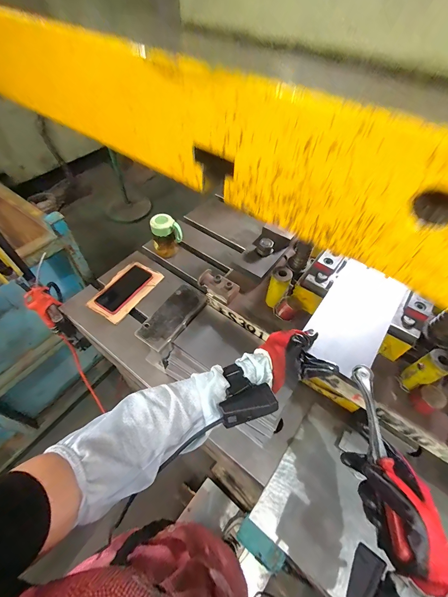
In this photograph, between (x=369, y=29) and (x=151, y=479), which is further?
(x=151, y=479)

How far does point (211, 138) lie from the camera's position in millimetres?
204

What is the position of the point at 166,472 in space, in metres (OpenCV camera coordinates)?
(-0.256, 0.771, 1.218)

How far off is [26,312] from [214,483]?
1.05 m

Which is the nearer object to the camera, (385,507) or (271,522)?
(385,507)

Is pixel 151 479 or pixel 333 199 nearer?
pixel 333 199

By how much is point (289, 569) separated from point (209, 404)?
1.35 meters

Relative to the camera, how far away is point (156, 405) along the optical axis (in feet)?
1.12

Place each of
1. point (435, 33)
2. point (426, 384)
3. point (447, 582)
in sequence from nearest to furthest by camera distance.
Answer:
1. point (435, 33)
2. point (447, 582)
3. point (426, 384)

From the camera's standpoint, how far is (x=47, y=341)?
1133 millimetres

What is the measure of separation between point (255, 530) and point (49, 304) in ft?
3.60

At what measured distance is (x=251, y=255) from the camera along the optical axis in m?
0.69

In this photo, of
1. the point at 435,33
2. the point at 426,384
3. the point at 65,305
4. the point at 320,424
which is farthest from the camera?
the point at 65,305

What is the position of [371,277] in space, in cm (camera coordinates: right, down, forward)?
(30.2, -4.2, 56.3)

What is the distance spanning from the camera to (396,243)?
0.17 metres

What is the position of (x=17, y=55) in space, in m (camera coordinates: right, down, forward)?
(-0.312, -0.366, 0.415)

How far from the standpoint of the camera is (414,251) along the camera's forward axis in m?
0.17

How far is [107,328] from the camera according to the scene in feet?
2.50

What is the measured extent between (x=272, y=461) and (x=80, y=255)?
3.076ft

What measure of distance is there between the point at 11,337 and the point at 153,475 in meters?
1.00

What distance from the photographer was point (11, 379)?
1.07 metres

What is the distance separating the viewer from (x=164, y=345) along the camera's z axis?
0.56 meters

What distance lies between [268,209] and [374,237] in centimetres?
7.8
